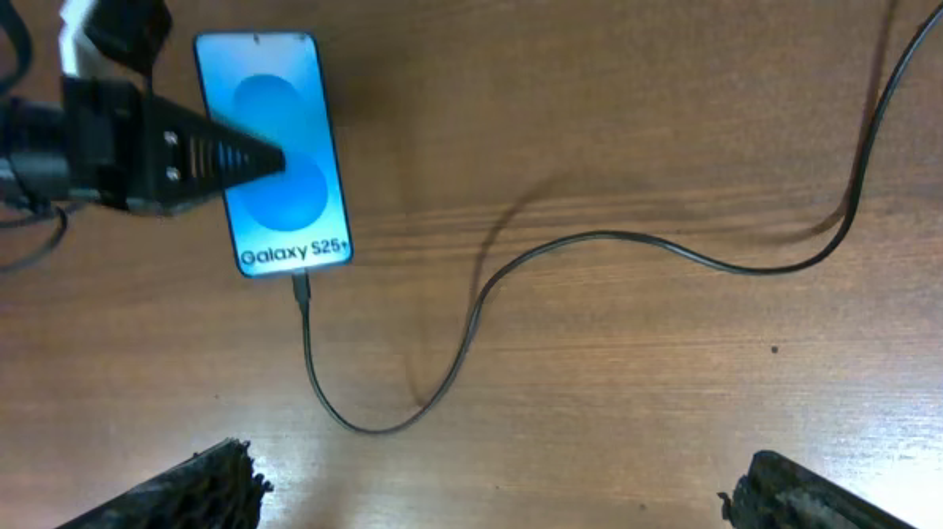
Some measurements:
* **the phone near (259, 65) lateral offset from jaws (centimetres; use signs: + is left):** +16
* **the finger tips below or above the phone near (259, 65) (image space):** below
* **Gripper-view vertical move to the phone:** up
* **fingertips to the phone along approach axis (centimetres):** 30
